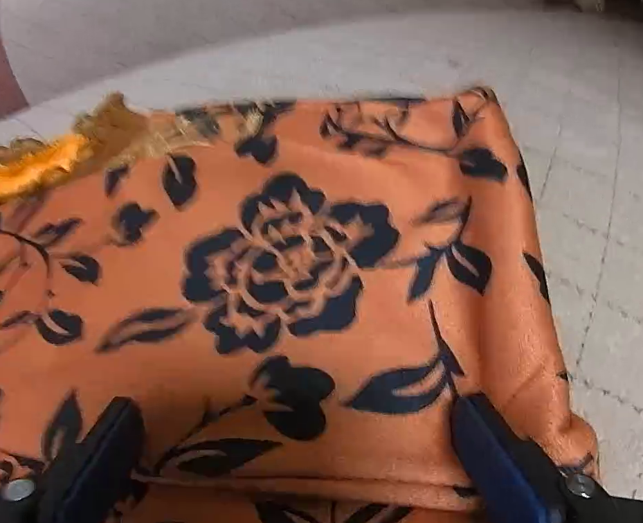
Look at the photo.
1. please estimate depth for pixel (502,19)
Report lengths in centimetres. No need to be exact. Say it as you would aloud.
thirty-three centimetres
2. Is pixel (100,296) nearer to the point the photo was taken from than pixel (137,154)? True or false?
true
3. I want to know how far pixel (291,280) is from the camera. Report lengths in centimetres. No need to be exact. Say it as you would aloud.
fourteen centimetres
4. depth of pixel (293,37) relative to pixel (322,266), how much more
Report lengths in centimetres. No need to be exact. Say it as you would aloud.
twenty centimetres
